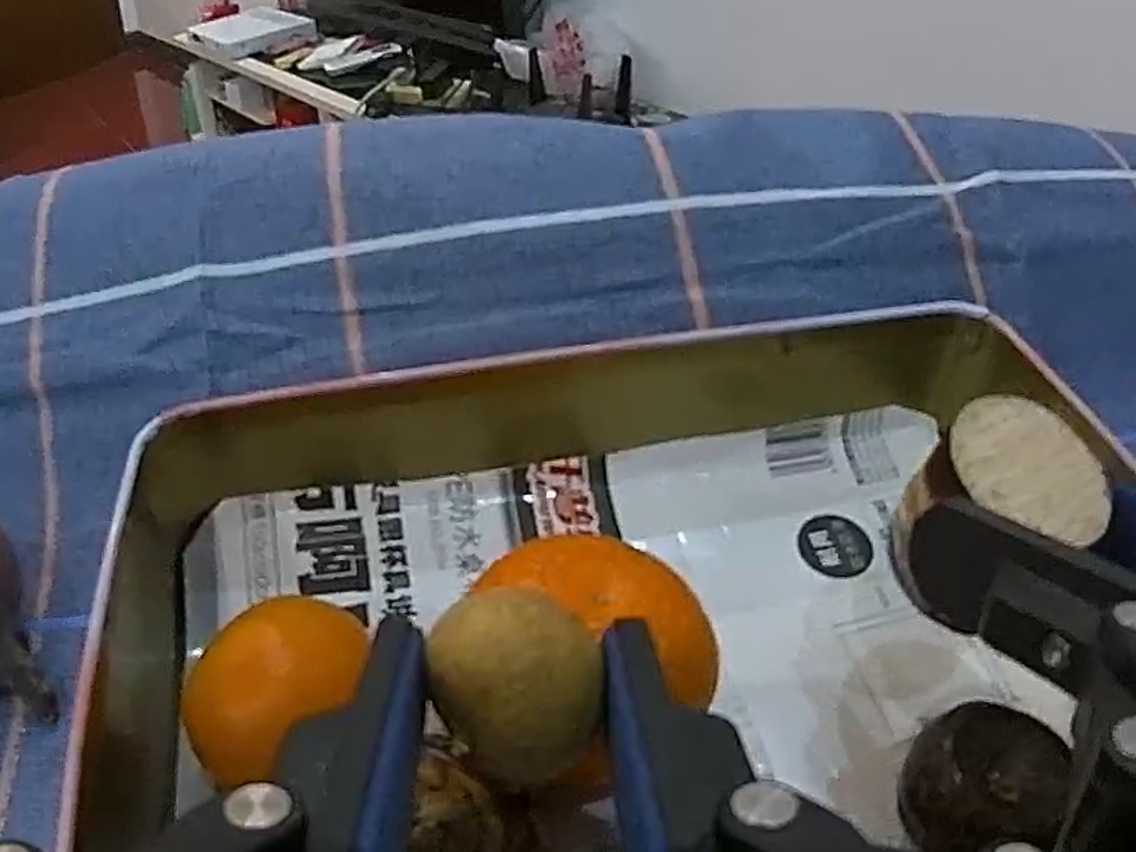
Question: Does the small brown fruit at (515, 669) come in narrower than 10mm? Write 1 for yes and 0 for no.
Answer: 0

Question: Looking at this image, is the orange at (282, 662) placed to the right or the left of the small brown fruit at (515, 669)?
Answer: left

